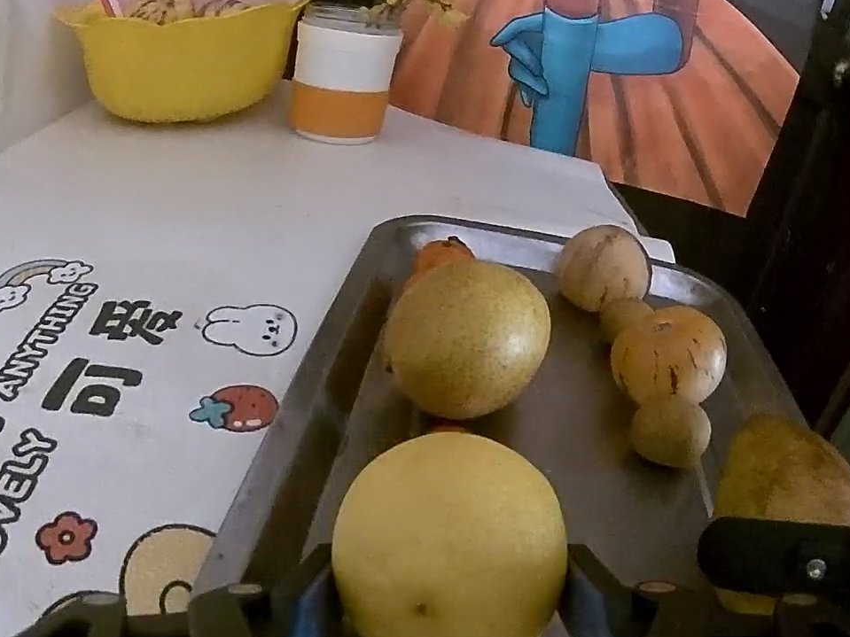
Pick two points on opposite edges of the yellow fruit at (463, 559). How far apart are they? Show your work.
Actual size: about 4.8 cm
Endpoints: (336, 520), (560, 589)
Size in the image = sqrt((560 - 336)^2 + (589 - 520)^2) = 234 px
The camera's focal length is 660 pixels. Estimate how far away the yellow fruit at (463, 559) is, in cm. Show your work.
Depth = focal length * actual size / size in the image = 660 * 4.8 / 234 = 13.5 cm
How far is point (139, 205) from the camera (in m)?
0.34
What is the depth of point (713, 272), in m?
0.96
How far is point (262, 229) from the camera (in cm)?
33.8
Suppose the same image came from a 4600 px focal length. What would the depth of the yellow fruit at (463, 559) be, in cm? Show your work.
Depth = focal length * actual size / size in the image = 4600 * 4.8 / 234 = 94.4 cm
